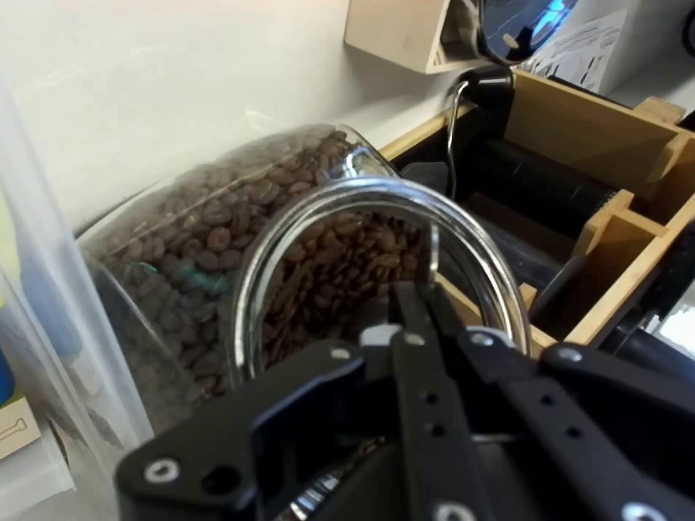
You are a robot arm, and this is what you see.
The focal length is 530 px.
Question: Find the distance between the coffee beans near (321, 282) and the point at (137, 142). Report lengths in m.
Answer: about 0.113 m

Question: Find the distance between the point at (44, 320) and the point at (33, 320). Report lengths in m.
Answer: about 0.011 m

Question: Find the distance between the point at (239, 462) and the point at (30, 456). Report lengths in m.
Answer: about 0.215 m

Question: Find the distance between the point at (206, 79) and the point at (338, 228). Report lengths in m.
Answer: about 0.108 m

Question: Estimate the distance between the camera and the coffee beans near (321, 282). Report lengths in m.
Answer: about 0.217 m

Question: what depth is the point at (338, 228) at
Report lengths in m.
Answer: about 0.213 m

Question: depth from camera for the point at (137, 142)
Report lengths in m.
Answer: about 0.246 m

